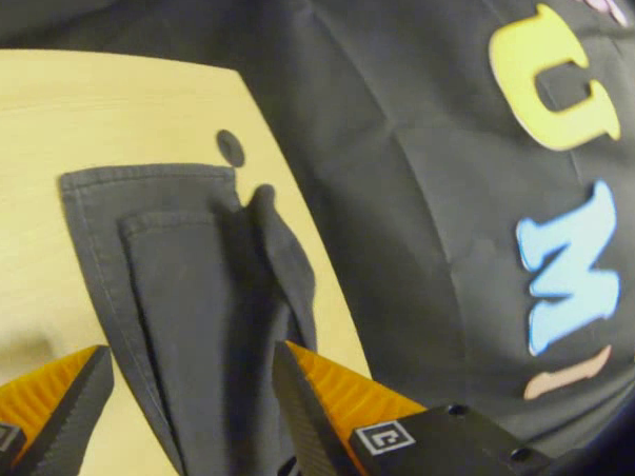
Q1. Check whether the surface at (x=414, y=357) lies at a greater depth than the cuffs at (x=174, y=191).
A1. yes

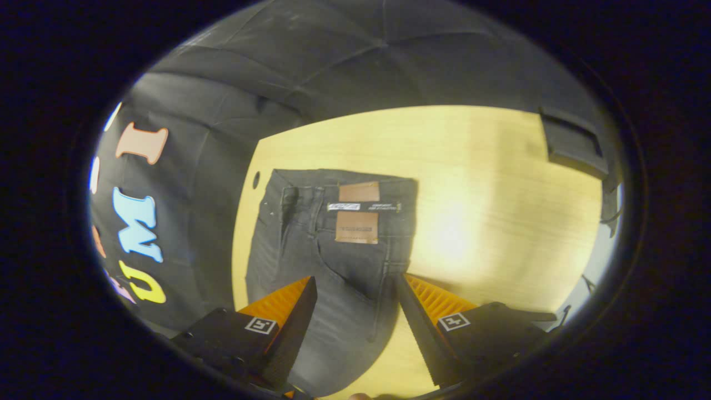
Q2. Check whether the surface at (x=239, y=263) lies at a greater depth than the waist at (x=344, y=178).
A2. yes

